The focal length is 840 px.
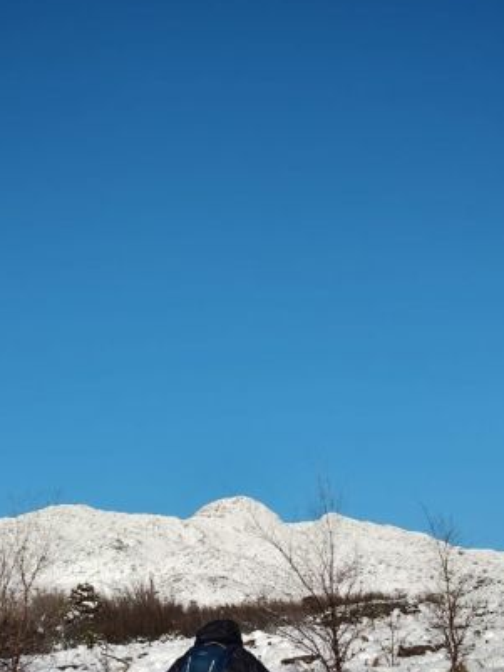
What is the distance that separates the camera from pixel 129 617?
31.0 metres

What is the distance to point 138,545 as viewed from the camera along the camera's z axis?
253ft

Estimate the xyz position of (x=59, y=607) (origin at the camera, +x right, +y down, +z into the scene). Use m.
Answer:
(-3.84, 5.45, 16.22)

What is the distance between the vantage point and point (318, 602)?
14.4 metres

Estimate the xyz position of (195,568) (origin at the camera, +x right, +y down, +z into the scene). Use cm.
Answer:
(-486, 2006, 7016)

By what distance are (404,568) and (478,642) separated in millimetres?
55018

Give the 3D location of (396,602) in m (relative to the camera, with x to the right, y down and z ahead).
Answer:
(5.14, 9.62, 29.63)

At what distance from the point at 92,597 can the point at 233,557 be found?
46197 millimetres

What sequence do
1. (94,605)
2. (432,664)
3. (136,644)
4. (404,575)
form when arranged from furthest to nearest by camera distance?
1. (404,575)
2. (94,605)
3. (136,644)
4. (432,664)

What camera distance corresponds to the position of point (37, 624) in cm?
1384

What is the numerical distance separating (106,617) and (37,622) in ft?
59.6

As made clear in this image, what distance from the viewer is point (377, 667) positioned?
16148 mm

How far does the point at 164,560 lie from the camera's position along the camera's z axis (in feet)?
241

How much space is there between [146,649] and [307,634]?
9.78 meters

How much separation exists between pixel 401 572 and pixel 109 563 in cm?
2543

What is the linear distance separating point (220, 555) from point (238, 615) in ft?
164

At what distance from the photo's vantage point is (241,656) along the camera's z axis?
276 inches

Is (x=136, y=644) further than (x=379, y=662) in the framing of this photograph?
Yes

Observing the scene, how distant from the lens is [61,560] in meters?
70.5

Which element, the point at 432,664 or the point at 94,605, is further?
the point at 94,605

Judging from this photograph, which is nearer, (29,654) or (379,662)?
(29,654)

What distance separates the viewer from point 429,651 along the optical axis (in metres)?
21.1

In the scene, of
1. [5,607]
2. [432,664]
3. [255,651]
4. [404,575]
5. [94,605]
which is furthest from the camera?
[404,575]
